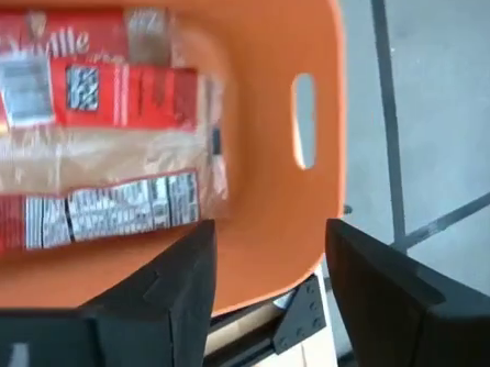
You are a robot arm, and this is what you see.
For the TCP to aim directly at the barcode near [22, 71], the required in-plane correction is 138 millimetres left and 38 millimetres up.
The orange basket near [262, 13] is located 165 millimetres from the end effector's fingertips.
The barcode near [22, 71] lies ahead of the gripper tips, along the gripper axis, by 119 millimetres.
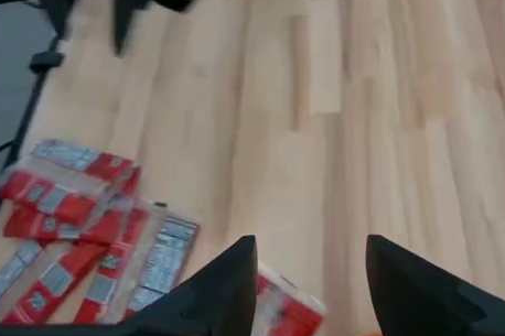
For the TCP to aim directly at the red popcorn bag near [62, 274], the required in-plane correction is 264 millimetres left and 183 millimetres down.
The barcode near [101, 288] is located 367 millimetres from the end effector's fingertips.
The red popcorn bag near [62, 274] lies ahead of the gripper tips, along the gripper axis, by 254 millimetres.
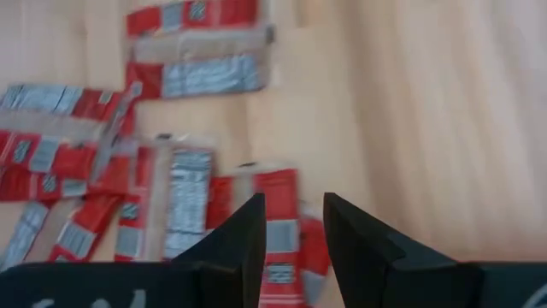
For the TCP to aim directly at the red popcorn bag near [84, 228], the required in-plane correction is 208 millimetres left and 117 millimetres down.
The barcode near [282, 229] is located 147 millimetres from the end effector's fingertips.
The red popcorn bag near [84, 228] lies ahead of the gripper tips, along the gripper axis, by 150 millimetres.
